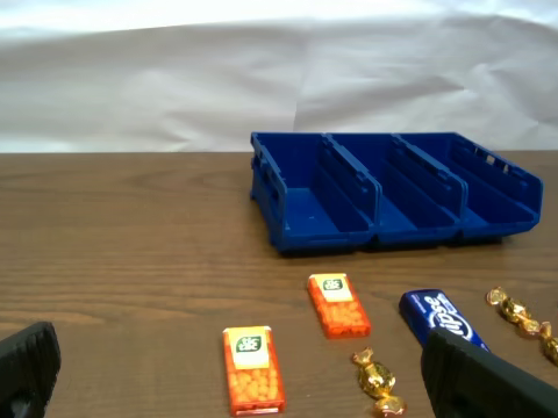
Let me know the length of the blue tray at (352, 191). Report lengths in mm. 323 millimeters
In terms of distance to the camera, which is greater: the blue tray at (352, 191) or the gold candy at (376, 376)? the blue tray
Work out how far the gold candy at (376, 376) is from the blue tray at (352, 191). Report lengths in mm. 199 millimeters
